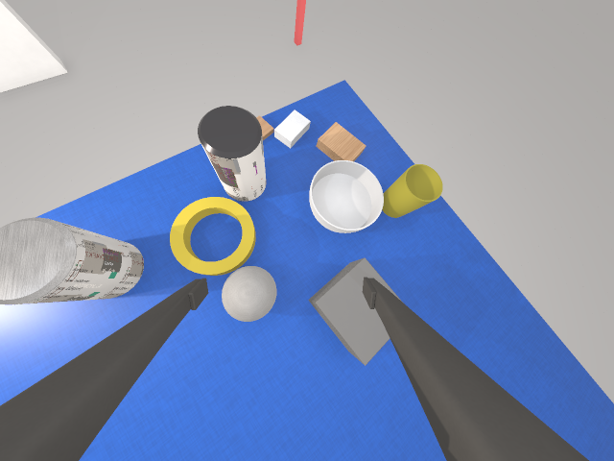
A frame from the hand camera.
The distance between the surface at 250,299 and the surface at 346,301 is 4.4 in.
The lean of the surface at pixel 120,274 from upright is 0°.
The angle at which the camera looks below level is 73°.
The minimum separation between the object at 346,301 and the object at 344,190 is 1.7 in.
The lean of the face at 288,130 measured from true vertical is 90°.
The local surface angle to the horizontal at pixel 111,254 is 90°.
